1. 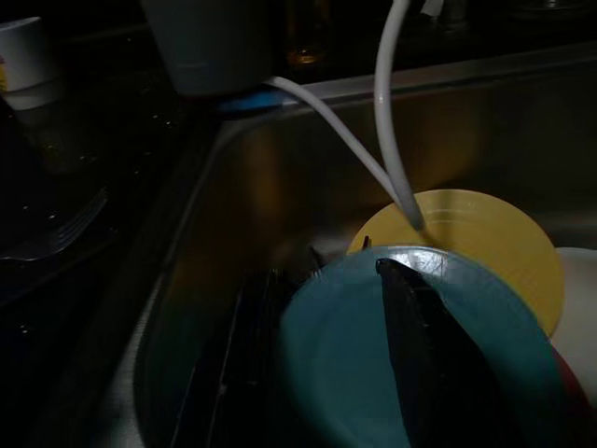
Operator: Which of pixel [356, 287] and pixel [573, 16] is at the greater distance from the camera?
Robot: Pixel [573, 16] is deeper.
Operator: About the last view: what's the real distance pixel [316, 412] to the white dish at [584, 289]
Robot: My estimate is 32.4 cm.
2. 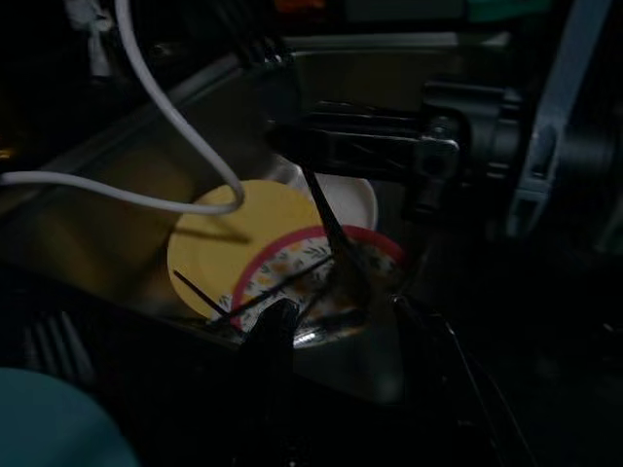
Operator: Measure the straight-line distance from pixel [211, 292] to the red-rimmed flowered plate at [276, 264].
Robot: Straight line: 8.1 cm.
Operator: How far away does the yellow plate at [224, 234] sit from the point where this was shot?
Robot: Roughly 51.0 cm from the viewpoint.
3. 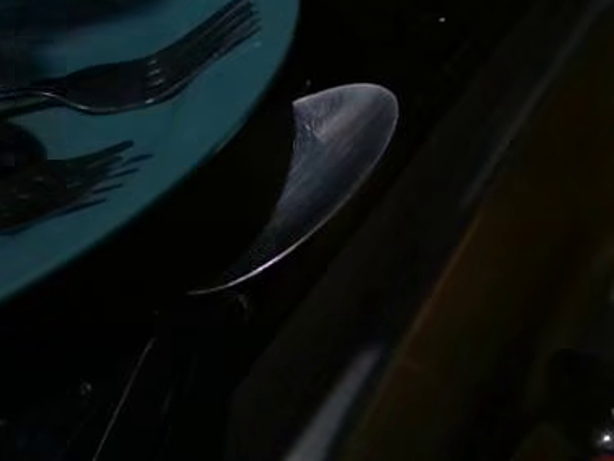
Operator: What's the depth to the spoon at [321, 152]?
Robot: Looks like 14.9 cm.
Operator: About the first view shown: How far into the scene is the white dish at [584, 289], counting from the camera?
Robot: The white dish at [584, 289] sits about 31.9 cm away.
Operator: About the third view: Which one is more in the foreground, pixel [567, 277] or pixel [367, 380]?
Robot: Pixel [367, 380] is closest.
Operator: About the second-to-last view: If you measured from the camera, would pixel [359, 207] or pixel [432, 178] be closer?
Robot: Going with pixel [432, 178].
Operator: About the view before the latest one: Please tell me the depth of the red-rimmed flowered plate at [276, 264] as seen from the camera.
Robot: Roughly 46.3 cm from the viewpoint.
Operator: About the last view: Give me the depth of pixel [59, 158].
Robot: Its depth is about 17.4 cm.
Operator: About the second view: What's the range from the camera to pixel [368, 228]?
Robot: Estimated at 48.3 cm.
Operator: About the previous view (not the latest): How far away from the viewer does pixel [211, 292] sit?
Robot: That's 45.2 cm.
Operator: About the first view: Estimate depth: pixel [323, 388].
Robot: Looks like 10.6 cm.
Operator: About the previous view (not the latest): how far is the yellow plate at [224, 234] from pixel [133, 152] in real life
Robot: approx 14.5 cm
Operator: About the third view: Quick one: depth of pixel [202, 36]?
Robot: Approximately 18.6 cm.
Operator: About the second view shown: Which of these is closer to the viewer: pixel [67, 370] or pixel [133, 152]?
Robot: That would be pixel [67, 370].
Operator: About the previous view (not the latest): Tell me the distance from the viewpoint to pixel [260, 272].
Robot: 45.5 cm, roughly.
